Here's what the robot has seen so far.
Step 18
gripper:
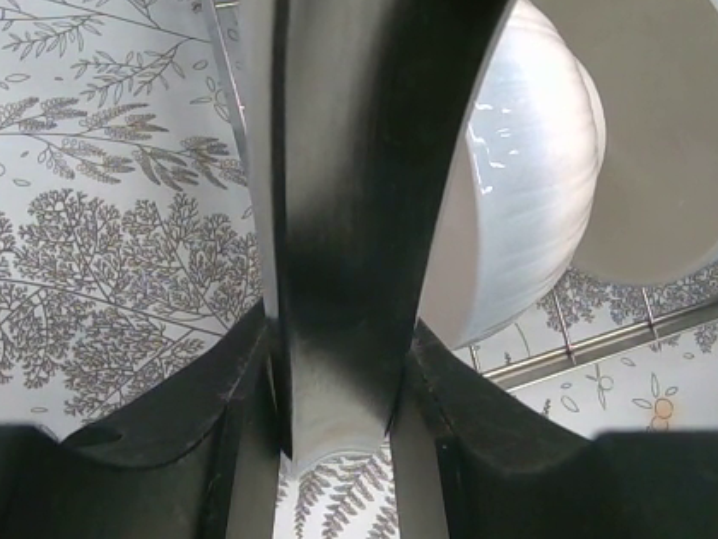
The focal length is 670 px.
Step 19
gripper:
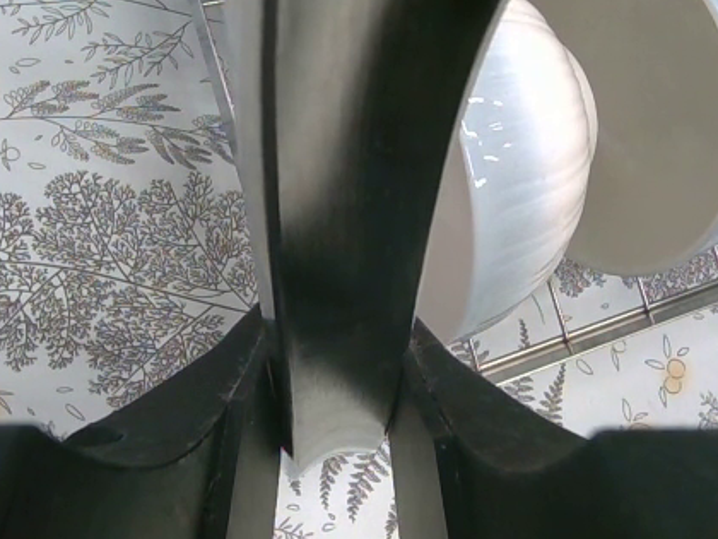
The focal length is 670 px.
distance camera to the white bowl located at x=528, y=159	6.0in
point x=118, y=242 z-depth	10.7in
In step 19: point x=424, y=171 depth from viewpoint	3.0in
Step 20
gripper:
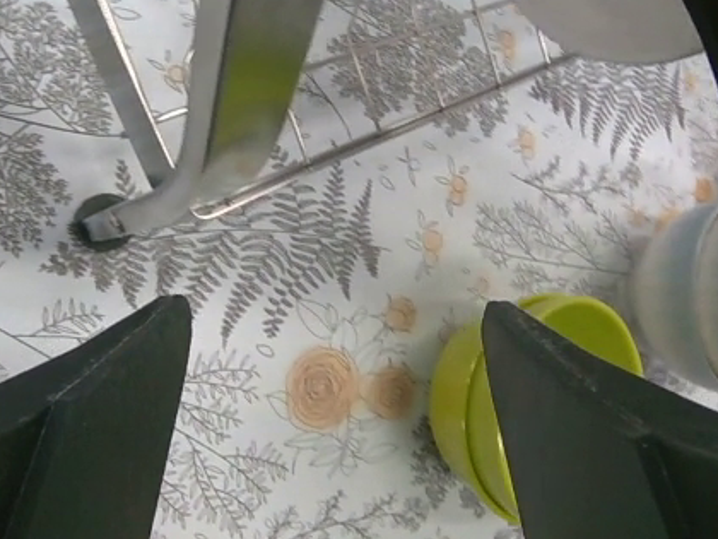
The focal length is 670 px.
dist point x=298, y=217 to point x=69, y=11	5.2in
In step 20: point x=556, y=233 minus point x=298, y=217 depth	3.7in
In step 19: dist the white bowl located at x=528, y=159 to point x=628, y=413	8.0in
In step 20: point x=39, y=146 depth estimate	10.1in
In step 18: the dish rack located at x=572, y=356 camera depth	12.2in
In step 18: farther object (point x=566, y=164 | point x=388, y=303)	point x=566, y=164
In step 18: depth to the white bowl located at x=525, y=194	6.1in
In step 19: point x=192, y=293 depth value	10.9in
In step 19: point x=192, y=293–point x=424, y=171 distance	8.5in
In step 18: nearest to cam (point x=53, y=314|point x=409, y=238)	point x=409, y=238
